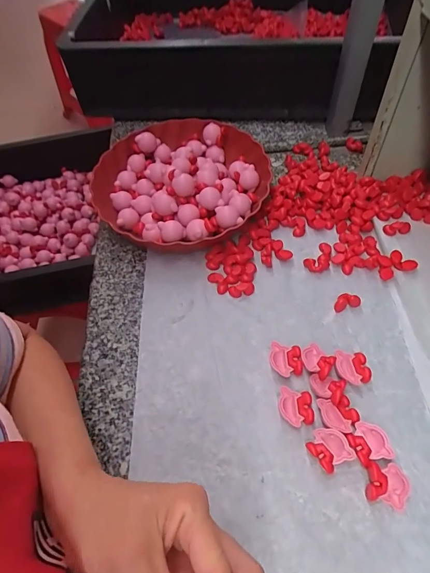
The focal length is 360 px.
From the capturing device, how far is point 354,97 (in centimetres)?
53.8

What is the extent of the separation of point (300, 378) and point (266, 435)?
68 mm

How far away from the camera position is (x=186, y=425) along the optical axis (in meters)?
0.364

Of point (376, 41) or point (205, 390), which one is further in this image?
point (376, 41)

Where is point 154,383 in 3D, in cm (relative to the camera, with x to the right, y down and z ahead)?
(-6.5, 10.5, 38.9)

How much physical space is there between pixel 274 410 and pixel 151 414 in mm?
126

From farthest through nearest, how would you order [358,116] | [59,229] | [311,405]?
[59,229], [358,116], [311,405]

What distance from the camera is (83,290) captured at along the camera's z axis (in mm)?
714

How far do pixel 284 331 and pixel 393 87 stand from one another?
29.6 cm

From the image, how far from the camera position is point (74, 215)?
0.815 m

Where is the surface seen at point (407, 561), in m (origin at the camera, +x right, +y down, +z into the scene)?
(0.158, 0.225, 0.295)

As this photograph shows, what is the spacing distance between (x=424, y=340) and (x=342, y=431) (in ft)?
0.462

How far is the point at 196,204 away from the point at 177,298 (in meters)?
0.129

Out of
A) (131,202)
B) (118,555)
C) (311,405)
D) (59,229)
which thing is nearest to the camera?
(118,555)

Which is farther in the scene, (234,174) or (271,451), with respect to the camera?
(234,174)

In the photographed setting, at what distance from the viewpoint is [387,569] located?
0.294m

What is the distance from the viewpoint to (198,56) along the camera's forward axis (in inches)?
20.31

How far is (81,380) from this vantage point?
1.298 feet

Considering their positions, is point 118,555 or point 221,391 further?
point 221,391

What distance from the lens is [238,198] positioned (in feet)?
1.525

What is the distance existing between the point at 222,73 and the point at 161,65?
0.097 metres

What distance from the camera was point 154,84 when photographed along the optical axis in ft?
2.000

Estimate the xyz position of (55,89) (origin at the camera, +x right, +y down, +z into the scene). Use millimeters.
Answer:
(-741, -912, 1673)
